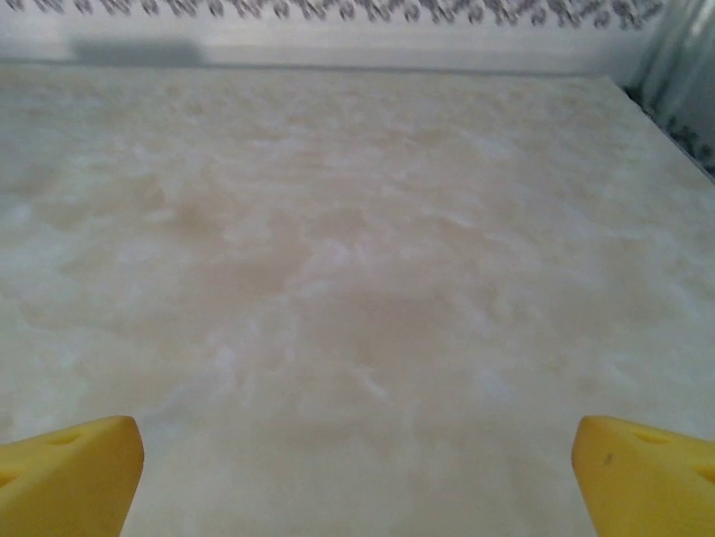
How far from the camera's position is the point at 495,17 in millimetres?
405

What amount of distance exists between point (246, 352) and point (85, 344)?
0.072m

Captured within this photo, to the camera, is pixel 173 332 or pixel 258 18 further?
pixel 258 18

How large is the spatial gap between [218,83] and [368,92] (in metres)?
0.131

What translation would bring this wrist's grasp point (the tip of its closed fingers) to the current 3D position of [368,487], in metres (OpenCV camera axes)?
(0.003, 0.041, 0.062)

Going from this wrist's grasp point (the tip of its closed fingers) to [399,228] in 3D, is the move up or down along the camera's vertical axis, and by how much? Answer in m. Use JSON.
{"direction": "up", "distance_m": 0.061}

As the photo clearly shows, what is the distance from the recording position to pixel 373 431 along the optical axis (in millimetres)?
170

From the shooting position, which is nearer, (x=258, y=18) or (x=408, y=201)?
(x=408, y=201)

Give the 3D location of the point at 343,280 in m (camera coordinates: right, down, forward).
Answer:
(-0.007, 0.004, 0.224)

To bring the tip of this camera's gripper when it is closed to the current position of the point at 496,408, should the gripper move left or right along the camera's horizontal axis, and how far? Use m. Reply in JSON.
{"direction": "right", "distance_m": 0.056}

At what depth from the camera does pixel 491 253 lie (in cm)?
24.2

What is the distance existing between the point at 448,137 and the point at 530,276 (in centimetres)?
14.5

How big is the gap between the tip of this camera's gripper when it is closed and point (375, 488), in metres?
0.074

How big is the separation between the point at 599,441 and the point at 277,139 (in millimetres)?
287

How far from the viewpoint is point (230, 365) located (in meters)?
0.188

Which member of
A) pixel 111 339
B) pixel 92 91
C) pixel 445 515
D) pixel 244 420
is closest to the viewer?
pixel 445 515

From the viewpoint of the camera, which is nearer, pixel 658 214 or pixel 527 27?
pixel 658 214

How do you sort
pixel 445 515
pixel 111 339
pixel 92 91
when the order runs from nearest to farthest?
pixel 445 515 < pixel 111 339 < pixel 92 91

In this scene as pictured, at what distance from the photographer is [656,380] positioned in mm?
189

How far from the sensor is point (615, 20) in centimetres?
40.8

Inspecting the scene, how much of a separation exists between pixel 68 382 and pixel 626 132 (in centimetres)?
40.2

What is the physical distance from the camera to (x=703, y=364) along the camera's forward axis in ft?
0.641

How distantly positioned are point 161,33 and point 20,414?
1.228 ft

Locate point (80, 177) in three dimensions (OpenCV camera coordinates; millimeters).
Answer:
(-177, -61, 279)

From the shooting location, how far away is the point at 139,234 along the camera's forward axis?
0.243 metres

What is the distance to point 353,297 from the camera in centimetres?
21.7

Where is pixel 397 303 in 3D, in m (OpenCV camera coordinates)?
(0.019, 0.015, 0.215)
